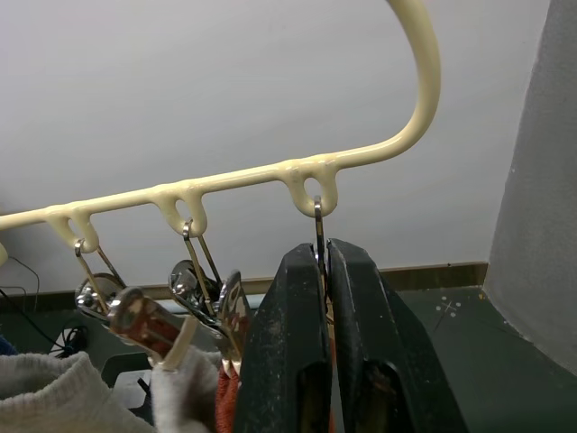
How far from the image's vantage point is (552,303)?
2.575ft

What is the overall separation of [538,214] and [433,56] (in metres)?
0.854

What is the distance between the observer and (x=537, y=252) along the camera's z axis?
79.1cm

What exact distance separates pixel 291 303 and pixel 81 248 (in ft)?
0.329

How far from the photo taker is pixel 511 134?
81.5 centimetres

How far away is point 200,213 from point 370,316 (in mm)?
80

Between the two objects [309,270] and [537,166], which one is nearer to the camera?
[309,270]

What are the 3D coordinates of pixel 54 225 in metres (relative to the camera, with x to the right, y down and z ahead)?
(-0.087, 0.004, 0.130)

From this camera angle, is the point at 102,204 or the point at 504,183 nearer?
the point at 102,204

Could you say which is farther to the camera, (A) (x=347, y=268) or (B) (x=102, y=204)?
(B) (x=102, y=204)

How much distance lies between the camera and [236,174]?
117mm

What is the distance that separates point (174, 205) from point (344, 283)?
7.6 centimetres

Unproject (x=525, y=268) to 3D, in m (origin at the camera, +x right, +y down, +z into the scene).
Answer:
(0.573, 0.131, 0.846)

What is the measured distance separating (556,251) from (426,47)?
0.857 m

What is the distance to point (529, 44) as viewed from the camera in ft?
2.284

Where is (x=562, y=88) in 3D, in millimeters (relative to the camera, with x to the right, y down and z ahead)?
(496, -227, 632)

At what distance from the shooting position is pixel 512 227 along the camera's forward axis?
856 millimetres

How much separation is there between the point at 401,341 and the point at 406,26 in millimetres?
67

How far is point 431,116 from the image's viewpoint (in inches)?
3.72

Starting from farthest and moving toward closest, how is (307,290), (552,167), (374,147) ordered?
(552,167) → (374,147) → (307,290)

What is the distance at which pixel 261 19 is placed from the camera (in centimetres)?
70.4

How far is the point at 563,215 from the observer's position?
2.293 feet

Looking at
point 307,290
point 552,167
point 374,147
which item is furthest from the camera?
point 552,167
